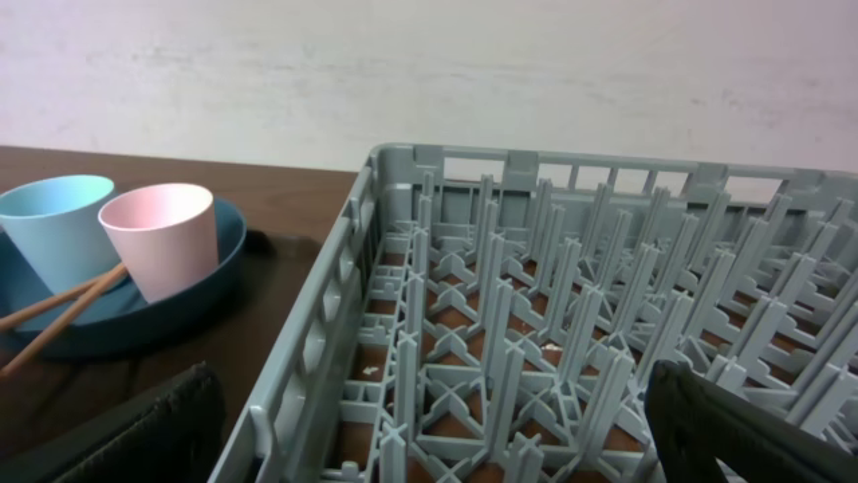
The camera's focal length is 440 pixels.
To reach the plate at <124, 322> from the image centre, should the gripper move towards or away from the image's right edge?
Answer:
away from
Starting from the middle of the photo, should the arm slide right or left to avoid the cup?
Answer:
right
Which side, left or right, should the arm veer to avoid clipping the plate at <124, 322>?
Answer:
right
